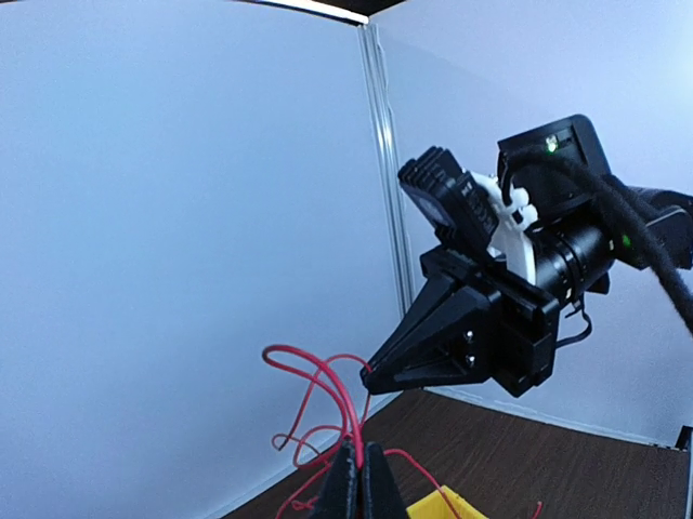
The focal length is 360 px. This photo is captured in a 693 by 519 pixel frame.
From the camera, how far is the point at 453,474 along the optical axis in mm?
593

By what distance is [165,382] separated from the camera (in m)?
0.521

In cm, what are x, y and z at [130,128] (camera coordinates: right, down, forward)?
(-34.4, -21.8, 45.7)

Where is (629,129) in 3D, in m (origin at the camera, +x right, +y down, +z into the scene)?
(0.471, -0.243, 0.473)

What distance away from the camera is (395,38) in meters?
0.741

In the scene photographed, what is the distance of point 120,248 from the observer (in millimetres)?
467

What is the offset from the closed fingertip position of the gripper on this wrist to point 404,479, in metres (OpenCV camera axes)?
(0.091, 0.339, 0.511)

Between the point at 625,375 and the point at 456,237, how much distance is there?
2.135 feet

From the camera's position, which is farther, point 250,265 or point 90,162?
point 250,265

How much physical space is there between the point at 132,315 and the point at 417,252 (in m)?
0.639

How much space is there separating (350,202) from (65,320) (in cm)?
59.8

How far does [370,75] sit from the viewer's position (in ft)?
2.616

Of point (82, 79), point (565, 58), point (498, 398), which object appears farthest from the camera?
point (498, 398)

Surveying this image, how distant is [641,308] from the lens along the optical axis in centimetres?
52.2

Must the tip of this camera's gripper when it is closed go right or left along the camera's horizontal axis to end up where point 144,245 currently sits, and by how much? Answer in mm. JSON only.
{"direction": "left", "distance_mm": 322}

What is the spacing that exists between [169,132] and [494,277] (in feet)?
1.745

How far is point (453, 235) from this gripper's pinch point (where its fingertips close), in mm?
125

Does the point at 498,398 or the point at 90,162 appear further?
the point at 498,398

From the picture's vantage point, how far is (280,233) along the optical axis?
0.670m

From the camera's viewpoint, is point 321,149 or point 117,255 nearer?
point 117,255

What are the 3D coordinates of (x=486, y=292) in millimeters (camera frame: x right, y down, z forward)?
(72, 12, 192)

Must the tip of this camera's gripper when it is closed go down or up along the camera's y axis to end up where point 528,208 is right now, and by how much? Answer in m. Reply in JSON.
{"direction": "up", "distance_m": 0.085}

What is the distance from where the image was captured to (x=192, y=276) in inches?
21.76

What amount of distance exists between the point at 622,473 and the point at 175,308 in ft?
2.698

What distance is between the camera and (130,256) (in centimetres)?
47.8

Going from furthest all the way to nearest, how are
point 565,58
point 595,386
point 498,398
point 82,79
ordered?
point 498,398
point 595,386
point 565,58
point 82,79

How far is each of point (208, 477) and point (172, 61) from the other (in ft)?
2.421
